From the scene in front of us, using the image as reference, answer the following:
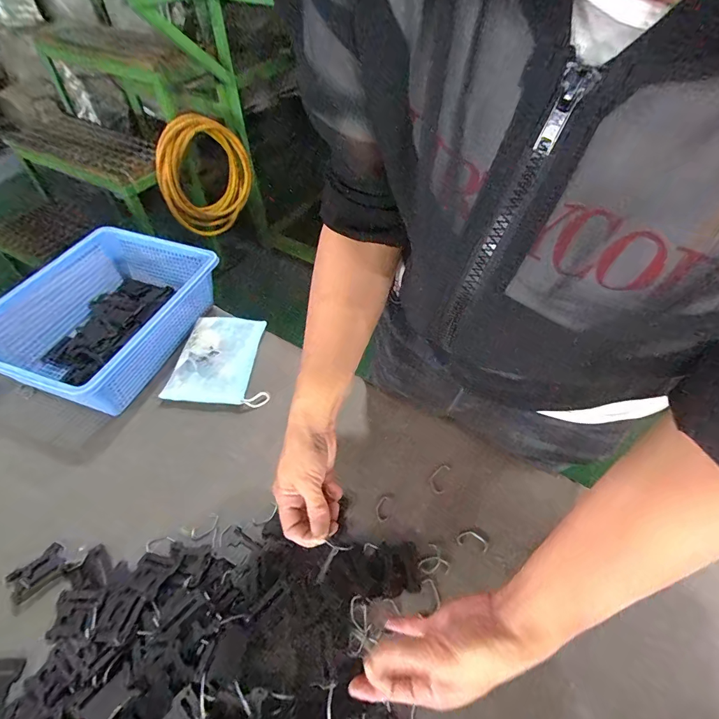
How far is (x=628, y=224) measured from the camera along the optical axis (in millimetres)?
180

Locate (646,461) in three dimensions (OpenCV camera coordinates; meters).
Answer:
(0.197, 0.070, 0.268)

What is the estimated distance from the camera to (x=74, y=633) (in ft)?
1.296

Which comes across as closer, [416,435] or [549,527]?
[549,527]

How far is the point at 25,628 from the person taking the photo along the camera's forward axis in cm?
40.0

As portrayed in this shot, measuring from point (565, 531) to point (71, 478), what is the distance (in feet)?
1.859

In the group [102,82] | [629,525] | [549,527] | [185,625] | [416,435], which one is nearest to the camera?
[629,525]

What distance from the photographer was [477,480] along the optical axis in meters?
0.506

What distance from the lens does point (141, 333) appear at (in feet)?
1.731

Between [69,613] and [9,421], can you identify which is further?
[9,421]

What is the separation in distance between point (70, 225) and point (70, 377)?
1558 millimetres

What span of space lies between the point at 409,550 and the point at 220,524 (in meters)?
0.226

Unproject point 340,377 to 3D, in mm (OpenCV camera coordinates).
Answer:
(-19, 18, 388)

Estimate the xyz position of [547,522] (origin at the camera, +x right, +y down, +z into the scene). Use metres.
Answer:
(0.226, 0.196, 0.469)

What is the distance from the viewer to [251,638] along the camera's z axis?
38.5 centimetres

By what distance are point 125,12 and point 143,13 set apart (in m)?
0.855

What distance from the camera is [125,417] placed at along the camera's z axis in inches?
22.15

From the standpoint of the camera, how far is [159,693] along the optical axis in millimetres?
355

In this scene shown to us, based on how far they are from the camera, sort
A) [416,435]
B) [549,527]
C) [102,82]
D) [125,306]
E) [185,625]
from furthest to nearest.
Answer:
[102,82] → [125,306] → [416,435] → [549,527] → [185,625]

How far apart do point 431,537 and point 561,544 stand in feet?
0.651

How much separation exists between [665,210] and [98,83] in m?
2.857

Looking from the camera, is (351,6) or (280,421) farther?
(280,421)

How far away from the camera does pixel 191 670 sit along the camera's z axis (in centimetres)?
36.4
